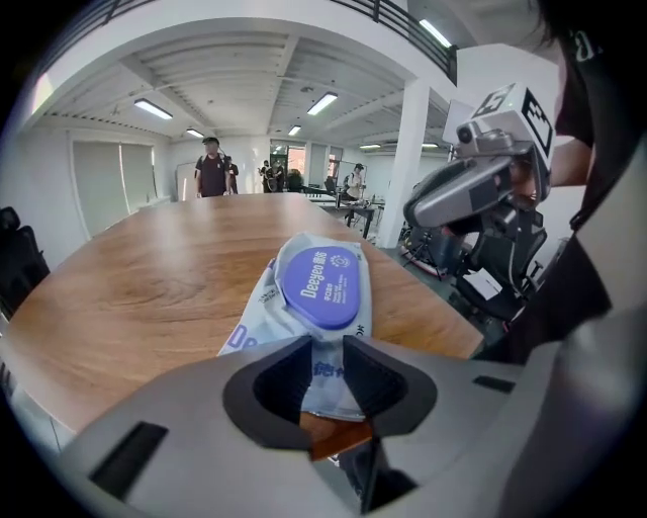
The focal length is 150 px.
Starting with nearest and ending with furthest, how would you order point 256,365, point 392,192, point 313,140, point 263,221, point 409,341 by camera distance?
point 256,365 < point 409,341 < point 263,221 < point 392,192 < point 313,140

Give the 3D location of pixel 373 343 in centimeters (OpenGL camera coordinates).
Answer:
(3.3, -5.7, -9.3)

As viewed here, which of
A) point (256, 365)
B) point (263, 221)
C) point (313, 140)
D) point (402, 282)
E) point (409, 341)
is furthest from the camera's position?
point (313, 140)

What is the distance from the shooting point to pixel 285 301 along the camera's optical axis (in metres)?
0.12

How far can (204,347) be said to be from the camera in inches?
3.78

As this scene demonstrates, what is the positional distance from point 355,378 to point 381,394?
2.7 centimetres

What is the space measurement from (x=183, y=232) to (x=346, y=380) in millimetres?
427

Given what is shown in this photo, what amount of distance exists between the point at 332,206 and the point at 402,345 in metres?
1.71

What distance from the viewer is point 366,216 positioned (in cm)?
189.7

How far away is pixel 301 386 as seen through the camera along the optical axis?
8.6 centimetres

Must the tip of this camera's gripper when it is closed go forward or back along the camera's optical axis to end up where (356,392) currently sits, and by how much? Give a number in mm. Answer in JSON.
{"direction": "back", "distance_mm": 27}

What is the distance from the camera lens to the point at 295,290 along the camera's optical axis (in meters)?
0.13

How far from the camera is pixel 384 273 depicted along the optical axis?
0.22m

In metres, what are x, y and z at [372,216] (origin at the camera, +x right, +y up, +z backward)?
(0.615, 0.570, -1.888)

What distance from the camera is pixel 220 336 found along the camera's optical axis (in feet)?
0.35

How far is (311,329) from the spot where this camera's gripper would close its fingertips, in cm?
1.9

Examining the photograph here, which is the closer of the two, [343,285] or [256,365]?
[256,365]

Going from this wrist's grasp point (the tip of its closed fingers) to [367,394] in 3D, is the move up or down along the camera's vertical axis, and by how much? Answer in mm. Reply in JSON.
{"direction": "down", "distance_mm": 28}

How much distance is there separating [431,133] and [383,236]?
3199 mm

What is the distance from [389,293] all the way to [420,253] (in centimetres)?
199.3

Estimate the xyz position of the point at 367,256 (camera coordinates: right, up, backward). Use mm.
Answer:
(75, 6, -265)

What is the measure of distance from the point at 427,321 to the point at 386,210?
2172 mm

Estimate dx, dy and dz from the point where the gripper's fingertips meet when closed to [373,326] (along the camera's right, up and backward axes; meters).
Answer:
(0.039, -0.011, -0.027)

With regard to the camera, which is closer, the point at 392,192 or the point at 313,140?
the point at 392,192

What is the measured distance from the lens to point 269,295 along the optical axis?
0.424ft

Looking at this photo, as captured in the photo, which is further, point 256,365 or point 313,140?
point 313,140

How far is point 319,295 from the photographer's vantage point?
13.0cm
